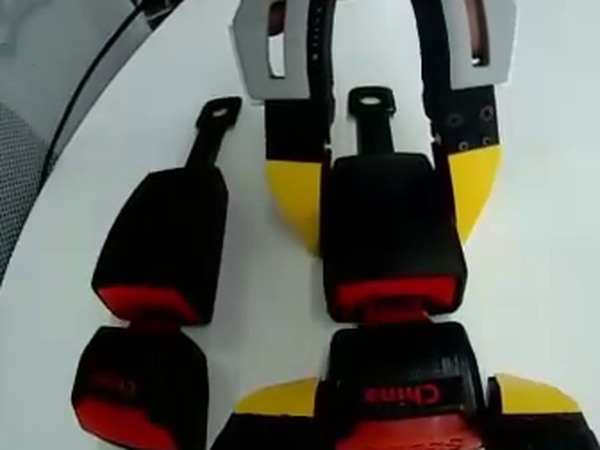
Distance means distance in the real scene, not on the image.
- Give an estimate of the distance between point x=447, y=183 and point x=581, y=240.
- 8.9 cm
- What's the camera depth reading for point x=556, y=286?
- 14.1 cm
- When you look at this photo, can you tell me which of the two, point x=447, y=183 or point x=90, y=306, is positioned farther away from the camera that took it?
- point x=90, y=306
